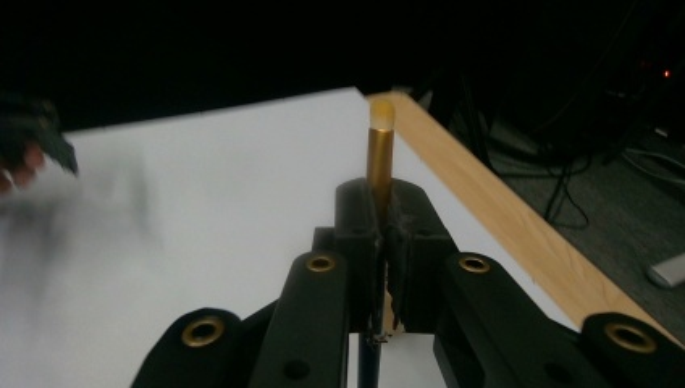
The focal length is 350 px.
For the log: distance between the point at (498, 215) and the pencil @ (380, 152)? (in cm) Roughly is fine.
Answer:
39 cm.
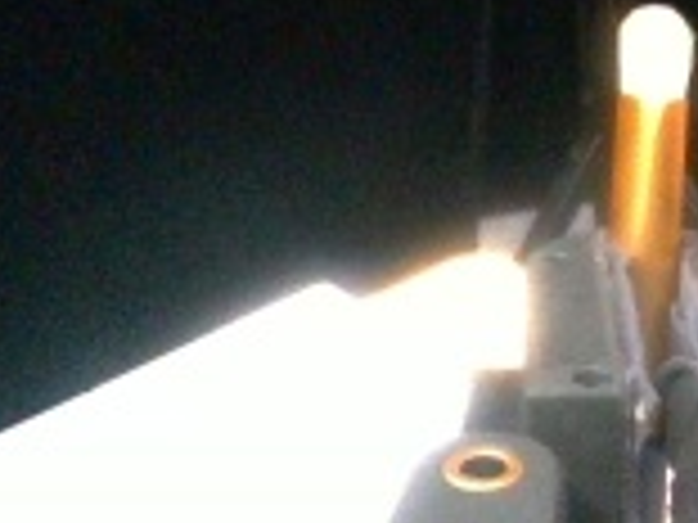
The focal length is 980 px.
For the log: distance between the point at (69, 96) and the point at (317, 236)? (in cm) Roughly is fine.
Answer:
30 cm.
